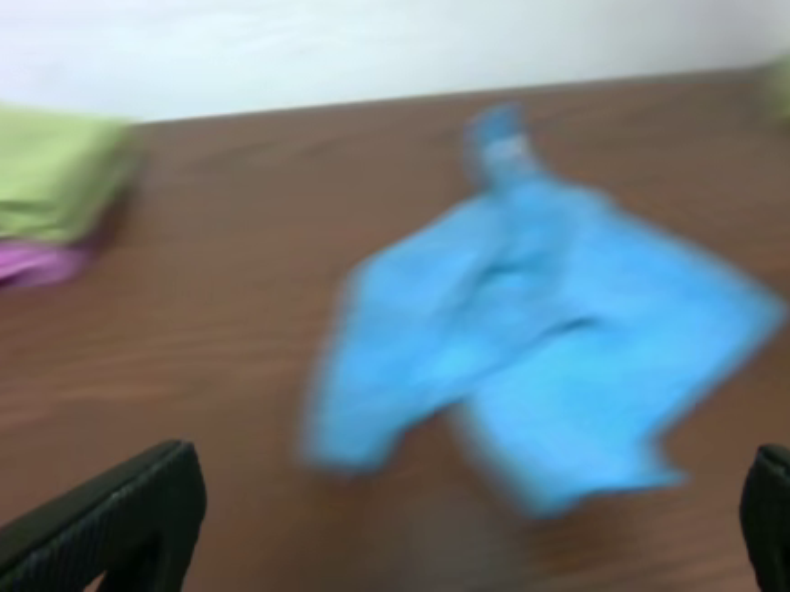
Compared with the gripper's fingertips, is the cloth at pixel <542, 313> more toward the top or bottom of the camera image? top
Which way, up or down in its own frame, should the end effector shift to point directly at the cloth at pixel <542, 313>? down
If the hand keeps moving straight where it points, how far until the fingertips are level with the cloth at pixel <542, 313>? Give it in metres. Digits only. 0.228
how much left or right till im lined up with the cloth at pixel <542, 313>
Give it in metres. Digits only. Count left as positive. -0.044
